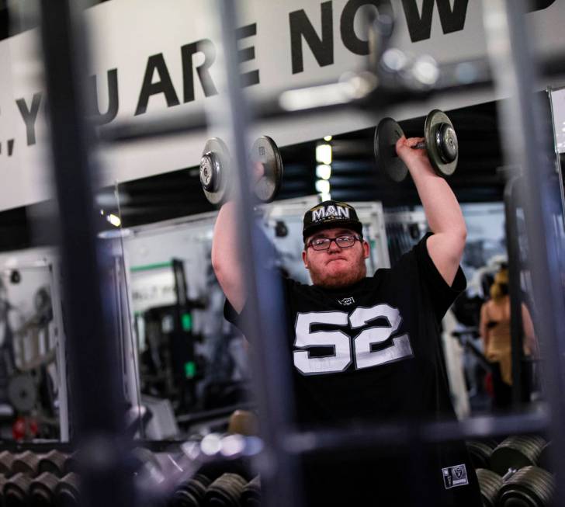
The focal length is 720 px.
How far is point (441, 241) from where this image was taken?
189 cm

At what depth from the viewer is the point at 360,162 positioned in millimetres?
5391

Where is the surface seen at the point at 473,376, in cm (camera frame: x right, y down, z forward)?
(178, 115, 670)

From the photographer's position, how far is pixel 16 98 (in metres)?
3.86

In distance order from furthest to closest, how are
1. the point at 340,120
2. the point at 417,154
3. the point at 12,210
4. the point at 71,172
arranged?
the point at 12,210, the point at 340,120, the point at 417,154, the point at 71,172

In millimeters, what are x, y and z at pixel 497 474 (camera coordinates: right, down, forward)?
(880, 904, 2936)

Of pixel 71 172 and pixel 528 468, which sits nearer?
pixel 71 172

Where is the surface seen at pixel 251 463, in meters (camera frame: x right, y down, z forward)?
(-0.13, 0.92, 3.12)

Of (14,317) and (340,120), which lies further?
(14,317)

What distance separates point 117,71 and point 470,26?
1760mm

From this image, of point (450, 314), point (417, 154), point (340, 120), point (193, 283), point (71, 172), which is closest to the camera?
point (71, 172)

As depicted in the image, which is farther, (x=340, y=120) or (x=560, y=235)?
(x=340, y=120)

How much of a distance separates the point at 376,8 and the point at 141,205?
13.0 ft

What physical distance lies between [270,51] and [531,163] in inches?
101

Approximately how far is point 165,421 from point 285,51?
3402 mm

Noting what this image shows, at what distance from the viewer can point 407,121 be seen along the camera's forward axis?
2977 millimetres

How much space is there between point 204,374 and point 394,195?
5.86m

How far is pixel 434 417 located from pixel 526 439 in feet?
5.11

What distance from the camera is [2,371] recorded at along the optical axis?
6.64 metres

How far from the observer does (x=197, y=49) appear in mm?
3402

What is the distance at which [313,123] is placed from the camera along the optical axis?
10.5ft

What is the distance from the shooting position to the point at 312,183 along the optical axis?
568 cm

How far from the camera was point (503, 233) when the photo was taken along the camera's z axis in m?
7.73
